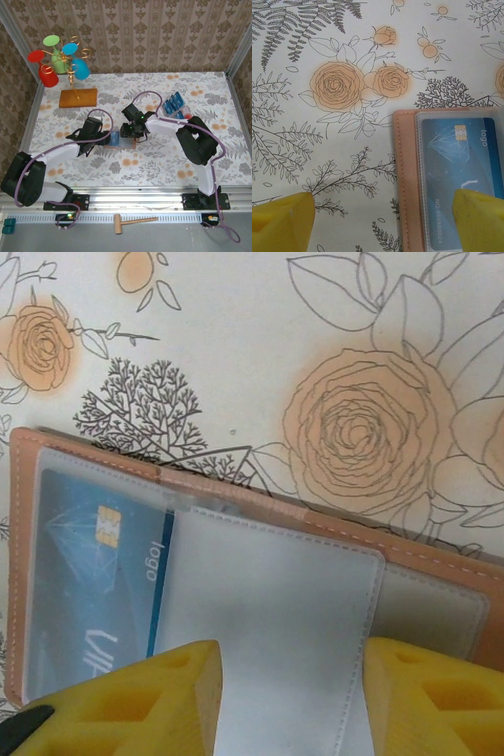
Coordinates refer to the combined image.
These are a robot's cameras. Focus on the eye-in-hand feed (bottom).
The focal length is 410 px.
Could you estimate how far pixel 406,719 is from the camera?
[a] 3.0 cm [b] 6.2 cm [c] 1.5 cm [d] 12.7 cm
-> [b] 6.2 cm
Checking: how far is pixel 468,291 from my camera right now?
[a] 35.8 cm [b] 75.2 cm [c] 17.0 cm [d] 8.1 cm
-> [d] 8.1 cm
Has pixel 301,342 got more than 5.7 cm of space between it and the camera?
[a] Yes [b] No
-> [a] Yes
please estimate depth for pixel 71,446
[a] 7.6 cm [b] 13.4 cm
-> [b] 13.4 cm
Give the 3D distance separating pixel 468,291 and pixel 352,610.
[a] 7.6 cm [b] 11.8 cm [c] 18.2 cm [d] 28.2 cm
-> [a] 7.6 cm
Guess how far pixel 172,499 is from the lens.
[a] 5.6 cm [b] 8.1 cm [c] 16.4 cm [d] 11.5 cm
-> [d] 11.5 cm
